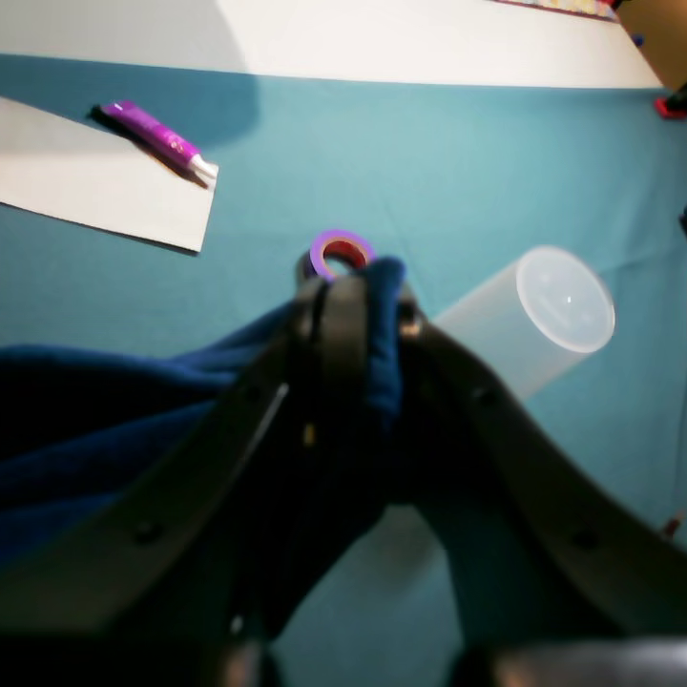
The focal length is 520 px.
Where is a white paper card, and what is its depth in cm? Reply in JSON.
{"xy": [47, 165], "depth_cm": 31.3}
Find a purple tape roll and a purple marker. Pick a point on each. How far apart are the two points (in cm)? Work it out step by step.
Purple tape roll: at (340, 244), depth ≈ 36.6 cm
Purple marker: at (123, 111), depth ≈ 34.1 cm
Offset across the image ≈ 16.3 cm
Depth offset = 36.6 - 34.1 = 2.5 cm
Distance = sqrt(offset across the image^2 + depth offset^2) = sqrt(16.3^2 + 2.5^2) = 16.5 cm
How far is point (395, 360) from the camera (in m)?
0.098
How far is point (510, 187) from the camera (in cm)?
48.5
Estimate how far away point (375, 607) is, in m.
0.283
